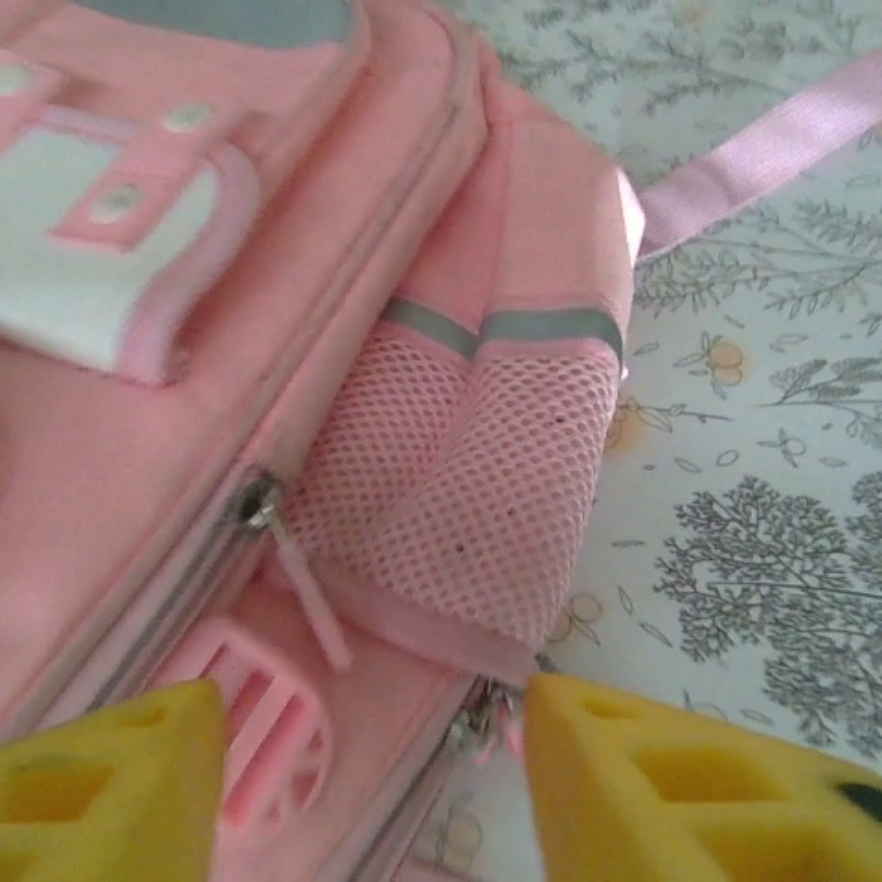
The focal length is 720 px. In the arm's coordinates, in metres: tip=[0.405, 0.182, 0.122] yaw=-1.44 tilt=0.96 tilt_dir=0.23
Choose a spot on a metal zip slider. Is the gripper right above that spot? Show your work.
Metal zip slider: pixel (260, 504)
Going straight down, the gripper lands at: (416, 759)
Gap right in the image ≈ -0.026 m
Gap up in the image ≈ 0.045 m
Image right, in the arm's axes = (cos(yaw), sin(yaw)) = (cos(-1.44), sin(-1.44)) = (0.130, -0.991)
Image up, in the arm's axes = (-sin(yaw), cos(yaw)) = (0.991, 0.130)
Move = gap right · image right + gap up · image up = -0.026 · (0.130, -0.991) + 0.045 · (0.991, 0.130) = (0.041, 0.032) m
Goal = tip + move = (0.405, 0.182) + (0.041, 0.032) = (0.446, 0.214) m
Distance to move = √(0.041² + 0.032²) = 0.052 m
Lined up (within 0.02 m)? 0.052 ≥ 0.02, so no
